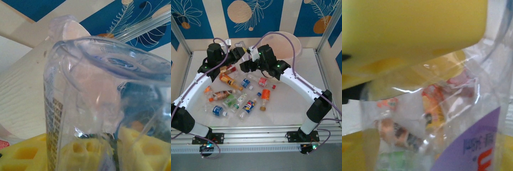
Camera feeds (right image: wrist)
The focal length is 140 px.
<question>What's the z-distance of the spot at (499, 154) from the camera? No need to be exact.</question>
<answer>7 cm.</answer>
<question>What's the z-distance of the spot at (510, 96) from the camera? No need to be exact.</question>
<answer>35 cm.</answer>
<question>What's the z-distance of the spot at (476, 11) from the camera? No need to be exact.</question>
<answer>3 cm.</answer>
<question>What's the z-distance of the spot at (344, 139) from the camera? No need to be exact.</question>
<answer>7 cm.</answer>
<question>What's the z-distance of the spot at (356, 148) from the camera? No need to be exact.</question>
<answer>7 cm.</answer>
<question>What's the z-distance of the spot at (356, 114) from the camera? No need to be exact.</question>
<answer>52 cm.</answer>
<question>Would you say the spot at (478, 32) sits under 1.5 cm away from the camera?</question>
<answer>No.</answer>
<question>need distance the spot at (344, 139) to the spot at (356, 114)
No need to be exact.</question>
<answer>51 cm.</answer>
